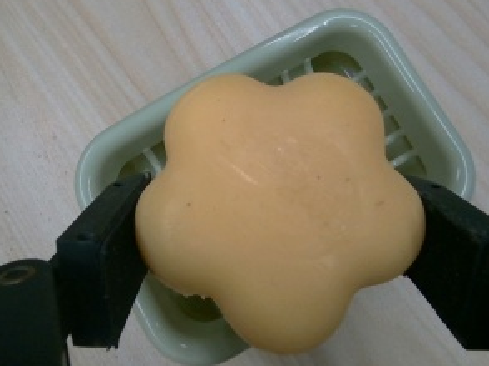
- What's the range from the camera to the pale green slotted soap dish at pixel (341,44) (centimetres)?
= 13.0
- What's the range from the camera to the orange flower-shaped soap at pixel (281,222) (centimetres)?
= 6.9
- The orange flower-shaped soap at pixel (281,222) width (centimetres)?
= 5.6
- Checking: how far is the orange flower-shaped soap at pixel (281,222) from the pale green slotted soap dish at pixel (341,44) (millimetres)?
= 88
